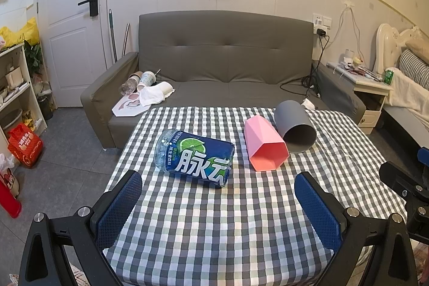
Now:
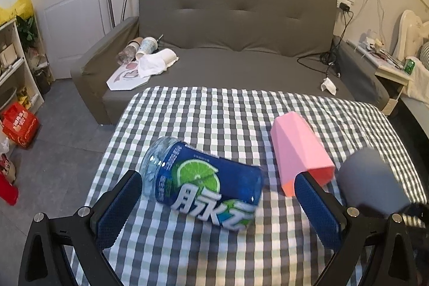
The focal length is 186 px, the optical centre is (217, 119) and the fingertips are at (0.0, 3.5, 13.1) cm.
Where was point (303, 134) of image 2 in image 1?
[263, 126]
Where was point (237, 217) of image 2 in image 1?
[217, 169]
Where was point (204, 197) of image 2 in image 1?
[196, 157]
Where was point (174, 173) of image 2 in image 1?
[178, 145]
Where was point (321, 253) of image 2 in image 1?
[288, 209]
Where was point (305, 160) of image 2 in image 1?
[262, 139]
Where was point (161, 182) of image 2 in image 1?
[170, 151]
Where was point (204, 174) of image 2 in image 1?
[196, 144]
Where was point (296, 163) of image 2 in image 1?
[257, 143]
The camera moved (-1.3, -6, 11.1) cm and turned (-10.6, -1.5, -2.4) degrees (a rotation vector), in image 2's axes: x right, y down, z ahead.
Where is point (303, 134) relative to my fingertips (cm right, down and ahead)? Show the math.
Same point in image 1: (263, 126)
Lens distortion: small
Without the rotation = (263, 126) rotated by (10.6, 1.5, 2.4) degrees = (269, 93)
Disparity in y = 93 - 134 = -41 px
Pixels from centre = 93 - 119 = -26 px
Depth = (focal length * move down - pixels from centre * move ahead) / disparity = (186 * (-6) - (-26) * 11.1) / (-41) = (-1116 - (-288.6)) / (-41) = -827.4 / (-41) = 20.2 cm
Right of the camera: about 10.1 cm
Down from the camera: about 1.8 cm
Offset = (right, down, depth) - fingertips = (10.1, 1.8, 20.2) - (0.0, 3.5, 13.1) = (10.1, -1.7, 7.1) cm
Between the fingers? no
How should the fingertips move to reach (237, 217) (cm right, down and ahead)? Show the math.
Same point in image 1: (217, 169)
Lens distortion: too large to triangulate
Depth: about 13.8 cm
Right of the camera: about 1.7 cm
Down from the camera: about 8.1 cm
Offset = (right, down, depth) - fingertips = (1.7, 8.1, 13.8) - (0.0, 3.5, 13.1) = (1.7, 4.6, 0.7) cm
Between the fingers? no
